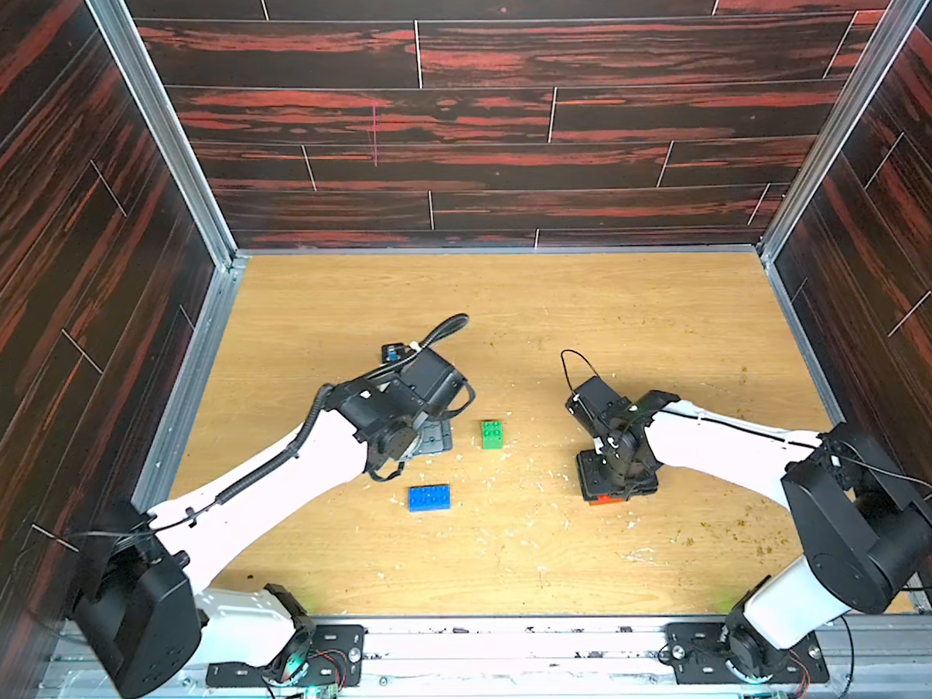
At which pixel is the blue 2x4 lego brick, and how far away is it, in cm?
(433, 498), 86.9 cm
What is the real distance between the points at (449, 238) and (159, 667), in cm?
93.6
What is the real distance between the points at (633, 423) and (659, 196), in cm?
62.3
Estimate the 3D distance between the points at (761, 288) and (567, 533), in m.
0.660
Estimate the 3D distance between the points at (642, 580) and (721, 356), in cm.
44.3
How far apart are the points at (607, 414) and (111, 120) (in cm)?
86.4
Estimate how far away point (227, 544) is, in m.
0.445
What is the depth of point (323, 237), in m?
1.237
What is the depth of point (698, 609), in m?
0.792
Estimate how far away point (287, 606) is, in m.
0.657
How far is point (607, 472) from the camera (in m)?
0.778
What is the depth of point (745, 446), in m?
0.534
